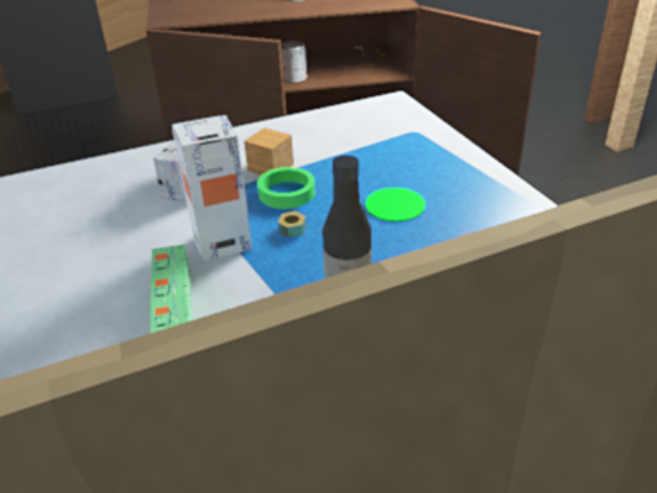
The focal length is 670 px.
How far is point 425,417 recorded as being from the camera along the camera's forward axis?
0.385 m

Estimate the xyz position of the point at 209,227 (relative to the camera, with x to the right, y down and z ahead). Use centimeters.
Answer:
(-16.8, -2.7, 95.6)

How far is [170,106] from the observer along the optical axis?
6.521 feet

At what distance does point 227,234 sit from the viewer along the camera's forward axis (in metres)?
0.974

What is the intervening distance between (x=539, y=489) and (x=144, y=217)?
0.775 metres

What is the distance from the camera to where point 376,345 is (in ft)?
1.089

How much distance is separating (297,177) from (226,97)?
2.801 ft

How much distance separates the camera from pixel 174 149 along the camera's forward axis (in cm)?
110.6

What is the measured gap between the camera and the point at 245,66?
1.837 metres

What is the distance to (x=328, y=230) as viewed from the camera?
781mm

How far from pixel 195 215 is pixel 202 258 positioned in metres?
0.074

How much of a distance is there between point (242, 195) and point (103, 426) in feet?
2.227

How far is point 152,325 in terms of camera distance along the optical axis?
82.6 cm

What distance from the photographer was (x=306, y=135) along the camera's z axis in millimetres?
1302

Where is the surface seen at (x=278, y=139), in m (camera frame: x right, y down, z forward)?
(-0.086, -0.185, 1.159)

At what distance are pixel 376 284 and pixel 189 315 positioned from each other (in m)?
0.573

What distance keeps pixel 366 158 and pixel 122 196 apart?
431 mm

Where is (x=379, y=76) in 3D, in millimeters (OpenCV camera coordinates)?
(163, -542, 2127)
